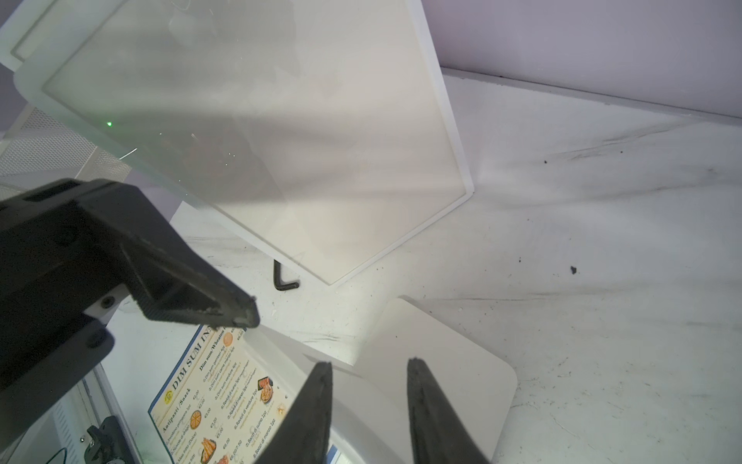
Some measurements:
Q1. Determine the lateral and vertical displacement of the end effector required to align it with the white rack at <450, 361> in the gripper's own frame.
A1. 90 mm right and 162 mm down.

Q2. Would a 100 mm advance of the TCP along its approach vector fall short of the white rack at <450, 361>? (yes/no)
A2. Yes.

